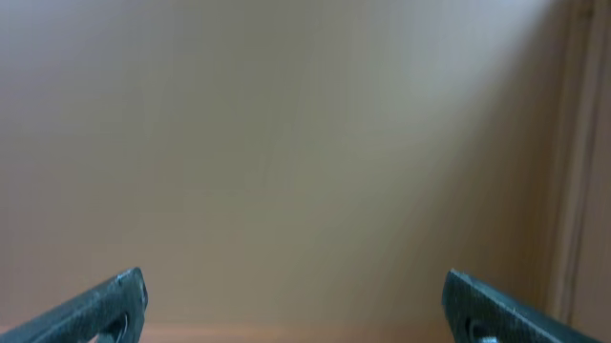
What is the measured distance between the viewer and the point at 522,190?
0.629 metres

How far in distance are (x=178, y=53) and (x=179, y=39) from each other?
0.026 meters

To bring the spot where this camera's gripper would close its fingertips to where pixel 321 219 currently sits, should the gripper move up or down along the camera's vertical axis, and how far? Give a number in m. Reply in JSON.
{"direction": "down", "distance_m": 0.064}

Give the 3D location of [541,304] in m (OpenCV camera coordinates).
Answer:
(0.509, 0.286, 0.653)

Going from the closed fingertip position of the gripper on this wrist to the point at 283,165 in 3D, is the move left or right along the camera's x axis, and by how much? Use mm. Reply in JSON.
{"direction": "left", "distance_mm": 38}

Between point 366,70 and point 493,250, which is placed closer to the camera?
point 366,70

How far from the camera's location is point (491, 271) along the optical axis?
643mm

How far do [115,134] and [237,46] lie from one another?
0.940 feet

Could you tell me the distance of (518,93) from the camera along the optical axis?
60.9cm

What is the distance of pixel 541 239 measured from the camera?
0.640m

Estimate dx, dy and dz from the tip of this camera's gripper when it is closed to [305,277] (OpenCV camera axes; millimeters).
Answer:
(5, 183, 532)

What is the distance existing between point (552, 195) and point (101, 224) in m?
0.911

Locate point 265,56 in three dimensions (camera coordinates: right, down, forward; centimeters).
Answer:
(-6.9, -21.5, 58.3)

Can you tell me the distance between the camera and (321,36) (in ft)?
1.915

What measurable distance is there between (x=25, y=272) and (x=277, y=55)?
653 millimetres

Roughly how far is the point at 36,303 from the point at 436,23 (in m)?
0.961

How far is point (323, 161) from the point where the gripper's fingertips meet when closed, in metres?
0.518

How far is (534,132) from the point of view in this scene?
61.8 cm

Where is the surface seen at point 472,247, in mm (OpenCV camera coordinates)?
(350, 159, 637)

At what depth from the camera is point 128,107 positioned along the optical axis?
58.3 centimetres

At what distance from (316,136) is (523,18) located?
46.3 centimetres

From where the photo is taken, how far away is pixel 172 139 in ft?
1.946

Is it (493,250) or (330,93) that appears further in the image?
(493,250)

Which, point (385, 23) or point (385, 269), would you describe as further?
point (385, 269)

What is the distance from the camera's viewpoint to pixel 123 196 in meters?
0.601
